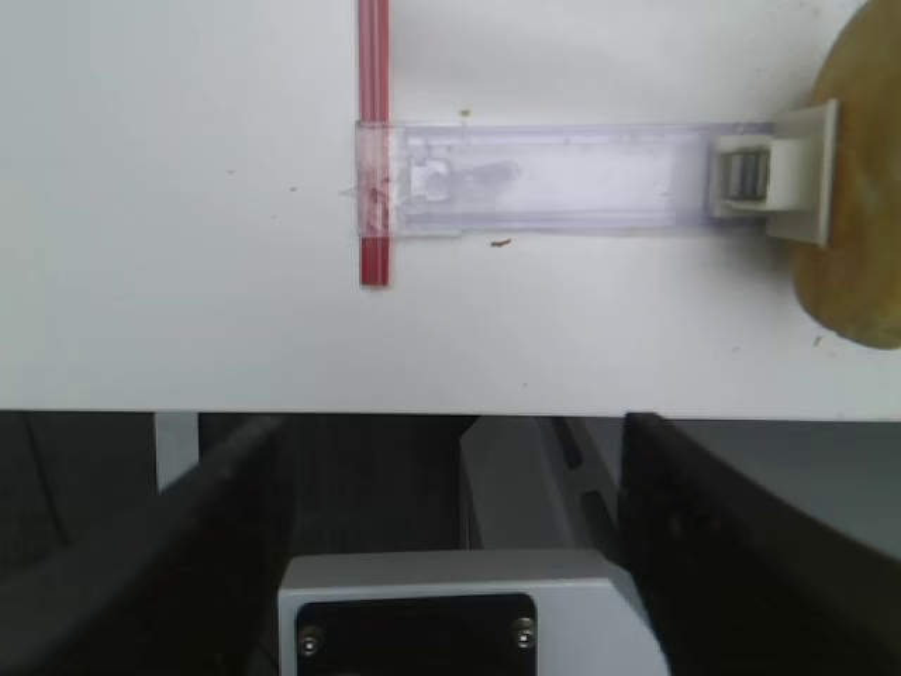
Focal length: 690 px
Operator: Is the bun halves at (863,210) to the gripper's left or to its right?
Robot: right
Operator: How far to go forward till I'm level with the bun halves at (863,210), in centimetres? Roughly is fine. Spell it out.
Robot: seven centimetres
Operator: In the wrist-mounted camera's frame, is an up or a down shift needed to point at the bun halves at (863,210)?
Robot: up
